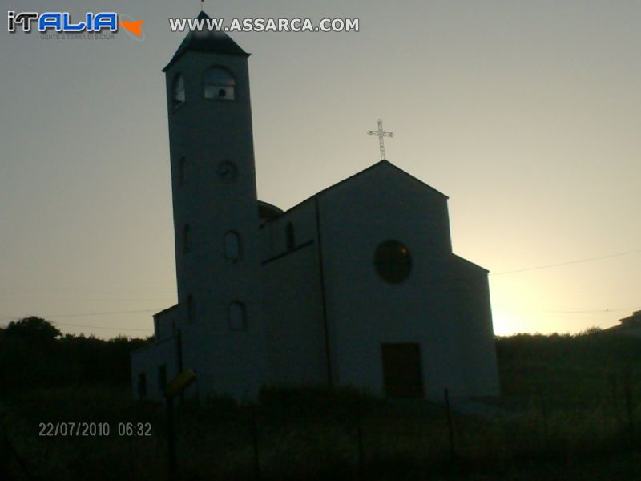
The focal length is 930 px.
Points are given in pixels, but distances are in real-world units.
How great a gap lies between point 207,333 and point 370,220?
6.91 metres

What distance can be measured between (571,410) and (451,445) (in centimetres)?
622

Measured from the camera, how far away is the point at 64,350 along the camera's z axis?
190ft

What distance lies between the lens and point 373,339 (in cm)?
3172

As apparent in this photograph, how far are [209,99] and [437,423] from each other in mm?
13791

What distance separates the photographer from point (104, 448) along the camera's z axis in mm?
17328

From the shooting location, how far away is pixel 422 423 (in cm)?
2436

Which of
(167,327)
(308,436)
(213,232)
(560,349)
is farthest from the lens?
(560,349)

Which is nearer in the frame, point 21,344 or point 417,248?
point 417,248

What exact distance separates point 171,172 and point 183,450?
16833 mm

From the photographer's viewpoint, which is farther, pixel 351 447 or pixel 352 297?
pixel 352 297

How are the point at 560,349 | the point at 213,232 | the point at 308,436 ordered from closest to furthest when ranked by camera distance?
the point at 308,436 < the point at 213,232 < the point at 560,349

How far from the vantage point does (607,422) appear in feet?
66.0

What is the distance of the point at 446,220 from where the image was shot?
1339 inches

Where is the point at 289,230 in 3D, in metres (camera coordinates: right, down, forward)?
(-1.13, -0.37, 34.28)

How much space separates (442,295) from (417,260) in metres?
1.56

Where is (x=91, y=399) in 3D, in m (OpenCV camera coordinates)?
(-8.18, 5.69, 33.41)

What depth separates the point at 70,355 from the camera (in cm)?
5669

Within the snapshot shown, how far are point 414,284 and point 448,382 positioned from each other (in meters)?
3.60

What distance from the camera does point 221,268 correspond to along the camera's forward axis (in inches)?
1215

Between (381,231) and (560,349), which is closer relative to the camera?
(381,231)

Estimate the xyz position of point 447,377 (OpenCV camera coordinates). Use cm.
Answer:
(444, 478, 3266)

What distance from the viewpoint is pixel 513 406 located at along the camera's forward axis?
29469 millimetres
